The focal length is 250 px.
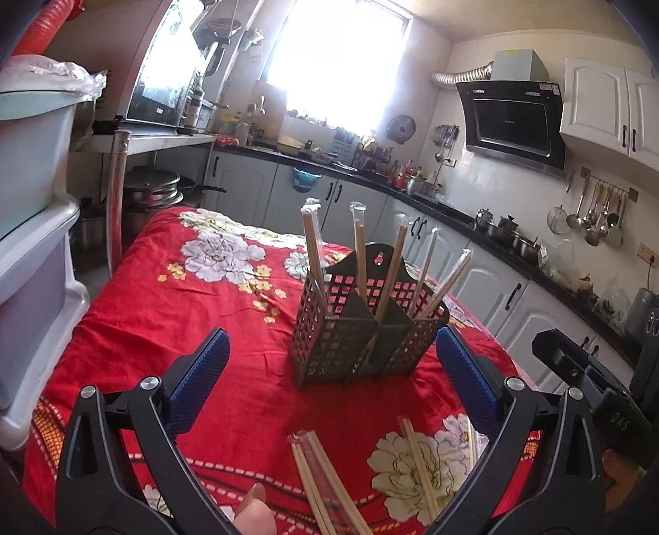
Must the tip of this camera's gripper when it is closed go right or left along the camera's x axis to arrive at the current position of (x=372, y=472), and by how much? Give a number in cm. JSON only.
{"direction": "right", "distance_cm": 4.3}

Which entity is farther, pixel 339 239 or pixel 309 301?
pixel 339 239

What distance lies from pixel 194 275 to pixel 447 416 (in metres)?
0.449

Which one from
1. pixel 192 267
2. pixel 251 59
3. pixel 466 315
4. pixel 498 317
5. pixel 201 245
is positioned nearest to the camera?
pixel 192 267

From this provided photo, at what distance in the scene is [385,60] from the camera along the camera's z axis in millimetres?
1827

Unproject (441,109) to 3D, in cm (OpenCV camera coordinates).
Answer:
(113.2, -155.3, 203.4)

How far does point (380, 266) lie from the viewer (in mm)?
317

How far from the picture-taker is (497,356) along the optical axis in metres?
0.418

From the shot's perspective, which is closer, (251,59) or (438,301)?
(438,301)

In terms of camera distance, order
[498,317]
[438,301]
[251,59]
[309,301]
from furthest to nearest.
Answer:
[251,59] → [498,317] → [438,301] → [309,301]

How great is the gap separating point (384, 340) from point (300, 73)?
2283mm

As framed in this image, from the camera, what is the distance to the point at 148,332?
240mm

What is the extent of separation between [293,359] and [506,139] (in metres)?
1.890

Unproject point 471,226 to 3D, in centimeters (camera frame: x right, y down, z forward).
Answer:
(85.1, -21.9, 133.8)

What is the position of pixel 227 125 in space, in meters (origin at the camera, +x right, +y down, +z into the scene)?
(-0.774, -1.050, 1.624)

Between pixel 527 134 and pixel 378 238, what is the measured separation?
1.350 metres

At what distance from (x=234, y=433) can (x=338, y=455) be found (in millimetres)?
103

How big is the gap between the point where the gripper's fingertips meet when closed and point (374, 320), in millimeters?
135

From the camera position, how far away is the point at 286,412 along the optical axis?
0.230 m

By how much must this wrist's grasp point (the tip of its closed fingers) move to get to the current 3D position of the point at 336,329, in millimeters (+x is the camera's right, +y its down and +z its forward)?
(8, 31, 115)

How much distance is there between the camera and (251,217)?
1602mm

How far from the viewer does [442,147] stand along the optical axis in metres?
2.019

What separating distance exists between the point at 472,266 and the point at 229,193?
4.770 feet

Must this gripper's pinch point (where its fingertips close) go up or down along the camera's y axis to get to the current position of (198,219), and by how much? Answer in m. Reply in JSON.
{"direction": "up", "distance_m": 0.138}

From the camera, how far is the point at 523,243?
3.106 feet

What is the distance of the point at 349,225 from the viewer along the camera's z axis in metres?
1.836

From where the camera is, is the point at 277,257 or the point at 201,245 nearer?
the point at 201,245
